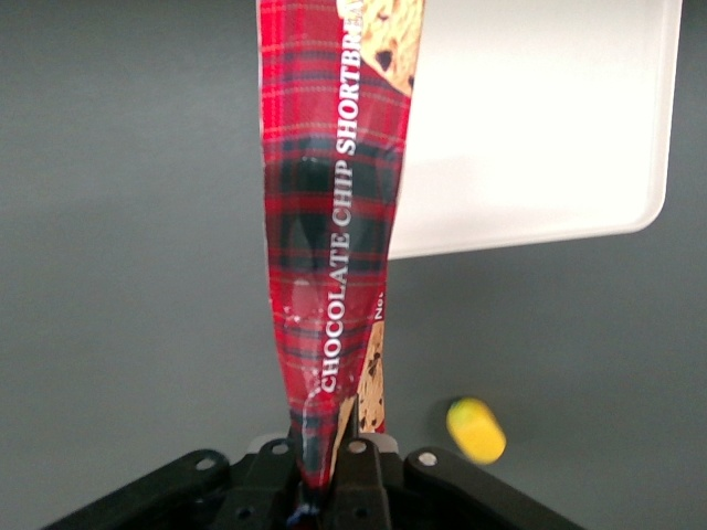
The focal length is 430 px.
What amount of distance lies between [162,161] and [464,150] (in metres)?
0.326

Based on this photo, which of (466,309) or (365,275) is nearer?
(365,275)

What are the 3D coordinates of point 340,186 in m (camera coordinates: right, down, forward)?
(-0.003, -0.017, 0.087)

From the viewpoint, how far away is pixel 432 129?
45.4 cm

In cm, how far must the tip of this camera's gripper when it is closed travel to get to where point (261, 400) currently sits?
39.8

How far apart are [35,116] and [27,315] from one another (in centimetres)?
22.5

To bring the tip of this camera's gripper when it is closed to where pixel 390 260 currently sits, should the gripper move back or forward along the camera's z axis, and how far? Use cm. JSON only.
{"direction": "forward", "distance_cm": 31.8}

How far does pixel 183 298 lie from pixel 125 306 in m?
0.070

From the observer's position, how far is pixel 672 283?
497 millimetres

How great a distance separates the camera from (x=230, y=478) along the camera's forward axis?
109mm

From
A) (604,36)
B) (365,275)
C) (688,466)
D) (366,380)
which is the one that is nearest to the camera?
(365,275)

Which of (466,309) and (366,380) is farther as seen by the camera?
(466,309)

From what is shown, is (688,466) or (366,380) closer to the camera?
(366,380)

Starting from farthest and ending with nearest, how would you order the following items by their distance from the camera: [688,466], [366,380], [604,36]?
1. [688,466]
2. [604,36]
3. [366,380]

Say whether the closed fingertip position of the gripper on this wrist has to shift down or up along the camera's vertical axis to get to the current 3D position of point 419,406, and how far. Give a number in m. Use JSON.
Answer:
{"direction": "down", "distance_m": 0.116}

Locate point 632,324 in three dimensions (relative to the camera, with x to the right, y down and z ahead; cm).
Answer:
(33.0, 6.4, 50.9)

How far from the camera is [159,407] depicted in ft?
1.739

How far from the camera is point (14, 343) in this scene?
50.5 cm

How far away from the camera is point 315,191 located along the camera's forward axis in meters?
0.087

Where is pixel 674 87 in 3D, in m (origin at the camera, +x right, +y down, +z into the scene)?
(0.329, -0.190, 0.442)

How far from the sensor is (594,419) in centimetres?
54.1

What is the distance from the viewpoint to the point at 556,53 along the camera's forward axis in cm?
43.8

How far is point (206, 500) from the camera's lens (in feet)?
0.341

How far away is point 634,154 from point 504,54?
0.601ft

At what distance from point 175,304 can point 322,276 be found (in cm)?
45.9

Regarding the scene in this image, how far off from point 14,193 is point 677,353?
789 mm

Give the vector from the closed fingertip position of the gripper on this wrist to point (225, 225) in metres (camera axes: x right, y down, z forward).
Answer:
(-0.134, -0.103, 0.315)
